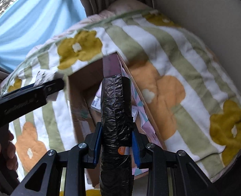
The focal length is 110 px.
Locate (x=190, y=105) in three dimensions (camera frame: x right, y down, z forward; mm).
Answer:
(221, 22, 272)

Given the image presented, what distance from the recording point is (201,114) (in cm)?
24.8

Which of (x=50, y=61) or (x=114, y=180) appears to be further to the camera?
(x=50, y=61)

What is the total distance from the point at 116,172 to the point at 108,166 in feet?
0.035

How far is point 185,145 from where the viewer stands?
22.5cm

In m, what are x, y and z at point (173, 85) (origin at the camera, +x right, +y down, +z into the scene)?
(0.179, -0.039, 0.316)

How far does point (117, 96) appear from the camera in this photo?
112 millimetres

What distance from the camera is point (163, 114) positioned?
0.286 metres

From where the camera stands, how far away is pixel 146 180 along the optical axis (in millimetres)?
200

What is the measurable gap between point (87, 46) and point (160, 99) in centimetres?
37.5

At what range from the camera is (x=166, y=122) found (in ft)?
0.895

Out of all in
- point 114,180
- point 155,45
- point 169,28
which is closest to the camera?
point 114,180

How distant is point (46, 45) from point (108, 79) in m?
0.639

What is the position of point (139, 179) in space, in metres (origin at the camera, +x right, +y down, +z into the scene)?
(0.051, 0.207, 0.205)

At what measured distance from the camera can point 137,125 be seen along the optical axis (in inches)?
11.13

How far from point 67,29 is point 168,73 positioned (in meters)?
0.656

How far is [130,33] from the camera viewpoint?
1.215 ft

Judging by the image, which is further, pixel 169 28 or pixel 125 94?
pixel 169 28

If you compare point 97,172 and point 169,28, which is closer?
point 97,172

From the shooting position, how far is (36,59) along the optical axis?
0.445 m

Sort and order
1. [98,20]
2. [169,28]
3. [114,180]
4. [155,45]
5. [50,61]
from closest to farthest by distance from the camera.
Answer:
[114,180], [155,45], [169,28], [50,61], [98,20]

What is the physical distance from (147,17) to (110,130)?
2.223 feet

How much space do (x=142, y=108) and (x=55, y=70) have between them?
15.29 inches
